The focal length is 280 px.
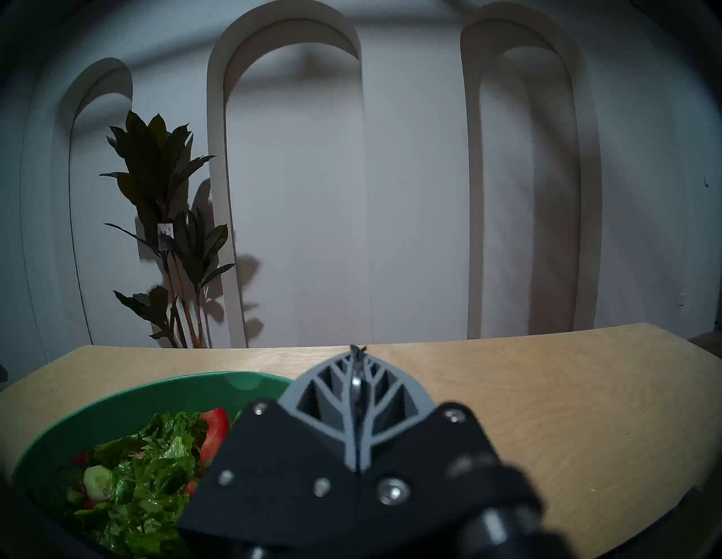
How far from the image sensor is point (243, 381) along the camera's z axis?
0.23 m

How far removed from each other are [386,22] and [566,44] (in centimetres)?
110.2

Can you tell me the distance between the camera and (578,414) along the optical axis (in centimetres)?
25.0

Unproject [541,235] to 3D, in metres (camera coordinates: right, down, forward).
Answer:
(1.083, -0.257, 1.516)

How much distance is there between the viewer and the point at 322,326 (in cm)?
164.2

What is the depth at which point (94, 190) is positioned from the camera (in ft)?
4.94

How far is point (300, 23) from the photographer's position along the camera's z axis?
52.52 inches

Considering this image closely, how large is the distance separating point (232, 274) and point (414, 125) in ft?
4.08

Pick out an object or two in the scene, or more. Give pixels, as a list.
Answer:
- thin metal spoon handle (355,385)

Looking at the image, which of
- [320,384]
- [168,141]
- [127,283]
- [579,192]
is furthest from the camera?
[127,283]

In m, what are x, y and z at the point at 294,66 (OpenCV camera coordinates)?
(-0.349, -1.190, 1.385)

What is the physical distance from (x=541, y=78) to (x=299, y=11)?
1.45 m

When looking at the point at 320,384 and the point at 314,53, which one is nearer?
the point at 320,384

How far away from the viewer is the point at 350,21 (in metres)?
1.18

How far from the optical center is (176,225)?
4.076ft

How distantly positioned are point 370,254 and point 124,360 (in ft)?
3.62

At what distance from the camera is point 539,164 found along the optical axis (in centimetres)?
145.2

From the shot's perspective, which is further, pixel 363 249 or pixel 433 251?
pixel 363 249
